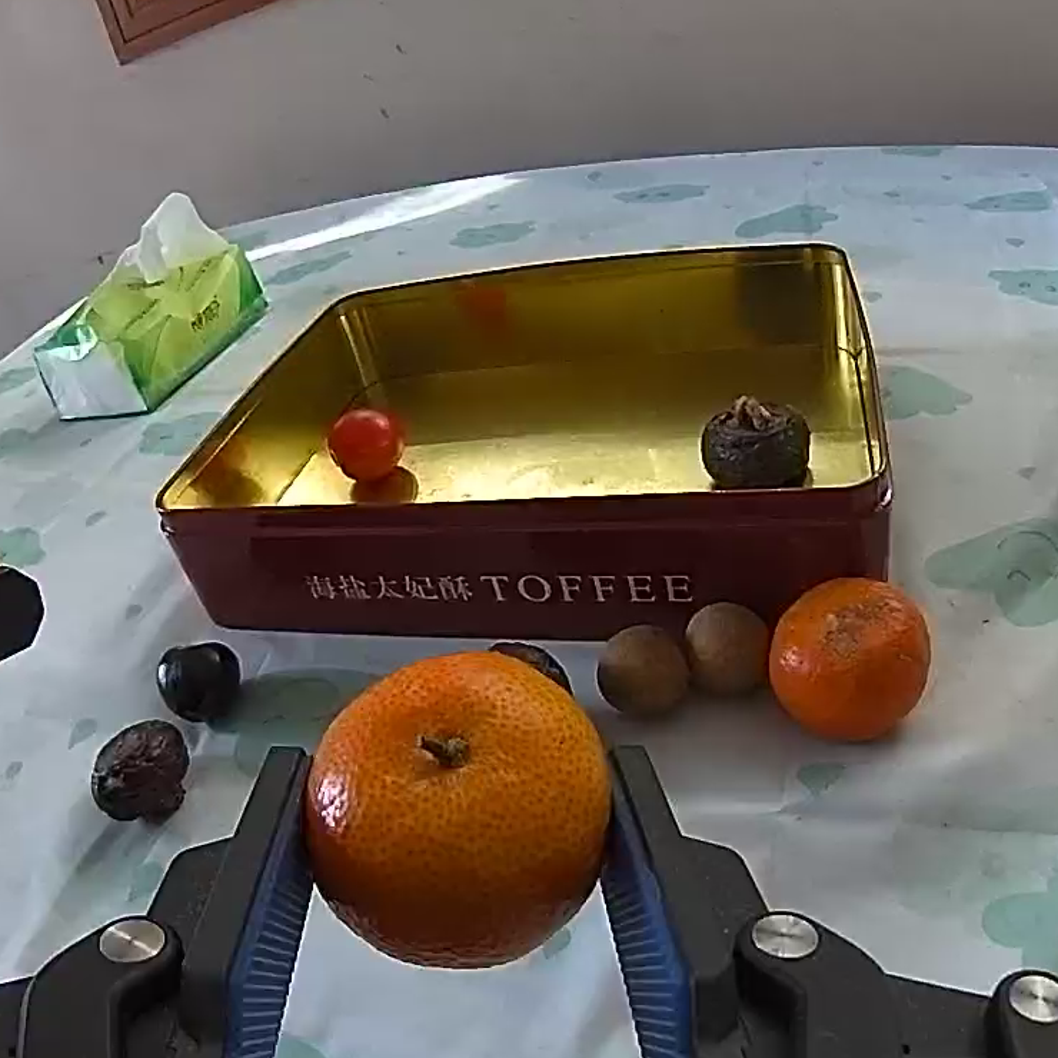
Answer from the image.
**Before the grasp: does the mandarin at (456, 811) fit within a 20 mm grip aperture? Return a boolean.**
False

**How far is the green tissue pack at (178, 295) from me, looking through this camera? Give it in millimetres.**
I'd say 512 mm.

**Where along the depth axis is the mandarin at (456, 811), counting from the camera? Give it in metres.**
0.096 m or so.

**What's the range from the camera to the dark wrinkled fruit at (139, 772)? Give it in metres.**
0.232 m or so.

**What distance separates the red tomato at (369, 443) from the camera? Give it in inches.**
Approximately 13.7 in.

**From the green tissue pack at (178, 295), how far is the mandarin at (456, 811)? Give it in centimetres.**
About 48.8 cm, straight-line.

